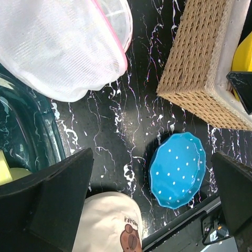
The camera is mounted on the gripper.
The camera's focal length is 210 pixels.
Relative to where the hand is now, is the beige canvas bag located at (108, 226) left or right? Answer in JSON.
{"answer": "left"}

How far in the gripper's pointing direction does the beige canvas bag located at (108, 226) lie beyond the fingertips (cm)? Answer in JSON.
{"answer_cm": 1.2}

